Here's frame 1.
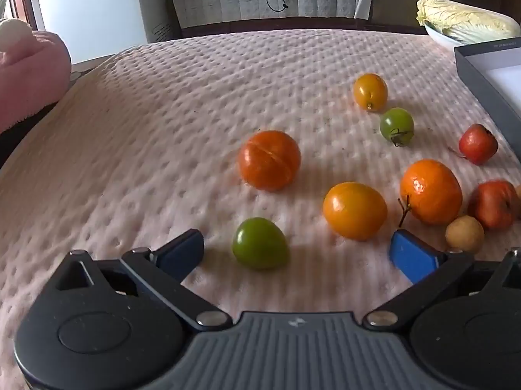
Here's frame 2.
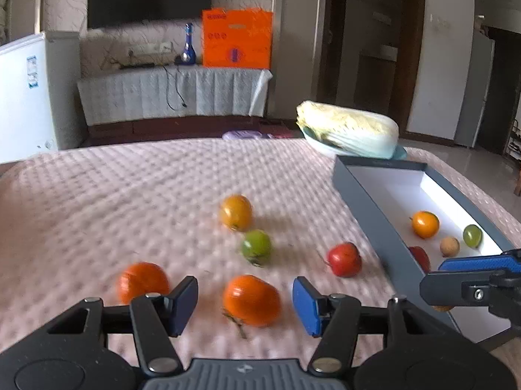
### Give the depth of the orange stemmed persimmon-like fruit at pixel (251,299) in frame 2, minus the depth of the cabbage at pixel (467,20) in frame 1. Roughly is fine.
-195 mm

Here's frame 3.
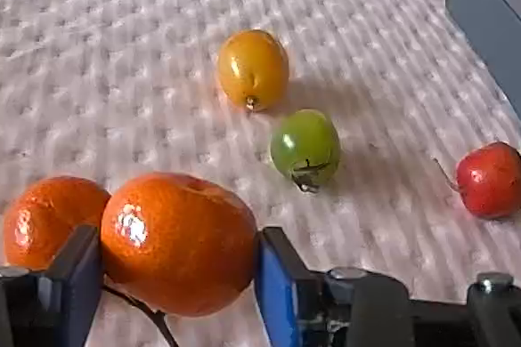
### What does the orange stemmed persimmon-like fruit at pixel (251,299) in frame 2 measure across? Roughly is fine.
40 mm

